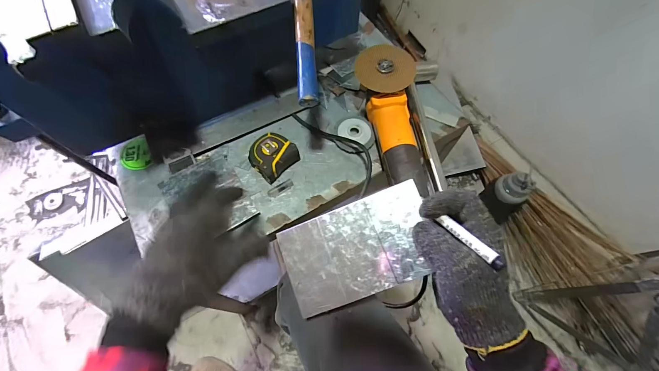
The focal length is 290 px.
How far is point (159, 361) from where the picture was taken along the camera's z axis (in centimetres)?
26.1

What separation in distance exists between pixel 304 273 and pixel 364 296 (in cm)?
7.0

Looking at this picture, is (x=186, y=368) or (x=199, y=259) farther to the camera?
(x=186, y=368)

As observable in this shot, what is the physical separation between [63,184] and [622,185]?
1.914 metres

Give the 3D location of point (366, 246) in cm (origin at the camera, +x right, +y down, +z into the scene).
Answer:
(4.1, 6.8, 32.2)

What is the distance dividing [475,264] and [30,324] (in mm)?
1218

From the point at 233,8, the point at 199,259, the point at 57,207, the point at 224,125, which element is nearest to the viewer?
the point at 199,259

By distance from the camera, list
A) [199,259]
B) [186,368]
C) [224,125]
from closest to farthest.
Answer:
1. [199,259]
2. [224,125]
3. [186,368]

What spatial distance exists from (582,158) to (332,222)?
1.179 meters

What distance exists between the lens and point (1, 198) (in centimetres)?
102.3

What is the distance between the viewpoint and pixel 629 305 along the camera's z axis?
88.5 cm

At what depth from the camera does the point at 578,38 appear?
0.934 metres

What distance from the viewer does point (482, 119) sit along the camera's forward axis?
124.2cm

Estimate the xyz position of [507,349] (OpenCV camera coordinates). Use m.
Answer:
(0.158, 0.146, 0.260)

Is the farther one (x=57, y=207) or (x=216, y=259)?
(x=57, y=207)

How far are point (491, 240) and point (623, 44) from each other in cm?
96.5

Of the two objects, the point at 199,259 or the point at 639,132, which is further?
the point at 639,132

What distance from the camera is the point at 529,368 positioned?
0.254m

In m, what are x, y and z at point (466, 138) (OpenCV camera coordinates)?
(0.503, -0.172, 1.081)

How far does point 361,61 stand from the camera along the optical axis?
0.490 m

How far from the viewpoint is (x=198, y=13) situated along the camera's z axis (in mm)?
392

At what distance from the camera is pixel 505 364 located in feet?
0.857

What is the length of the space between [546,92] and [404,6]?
27.17 inches
